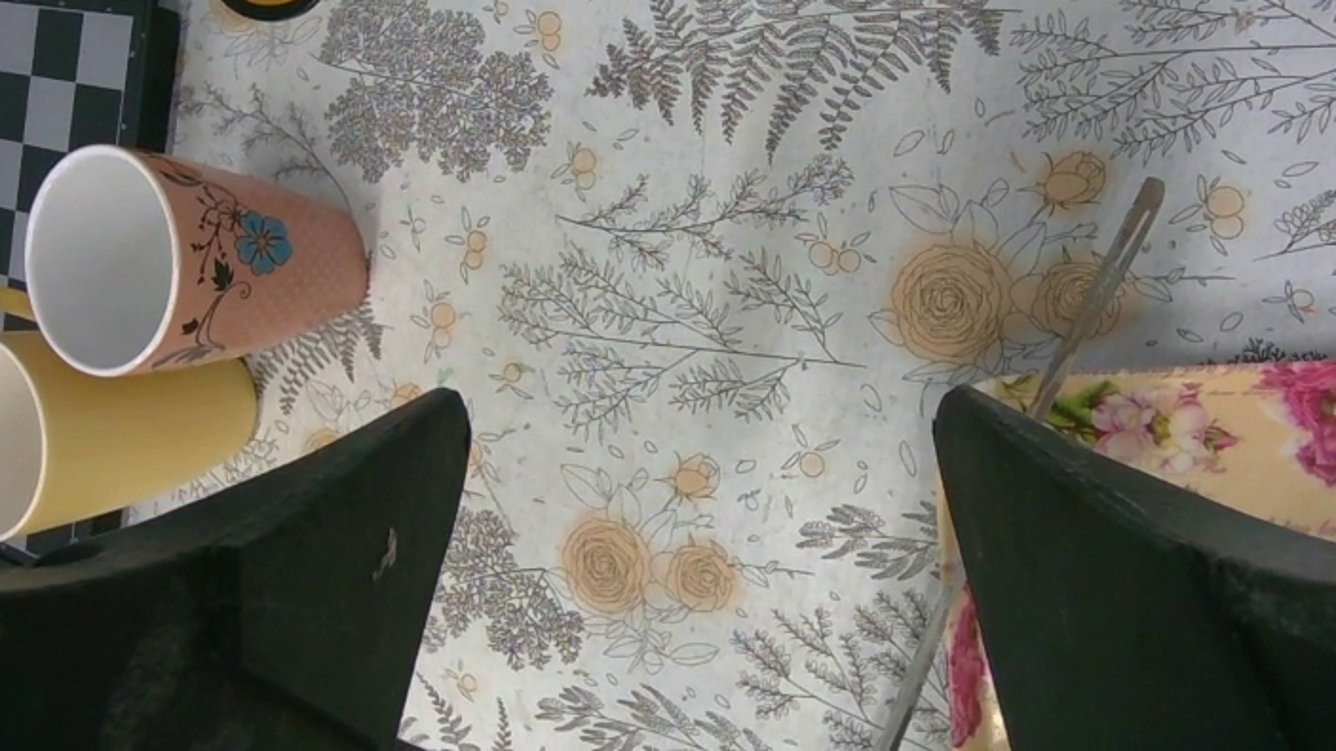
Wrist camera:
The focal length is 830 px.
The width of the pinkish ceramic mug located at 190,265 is 7.1 cm.
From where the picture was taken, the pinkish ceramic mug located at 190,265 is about 27.8 cm away.
